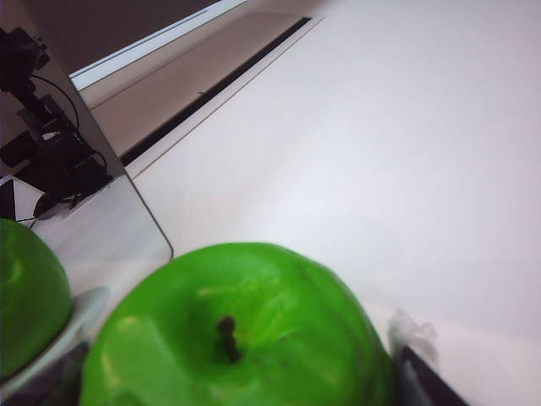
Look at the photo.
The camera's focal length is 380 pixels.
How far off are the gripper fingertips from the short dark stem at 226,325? About 0.8cm.
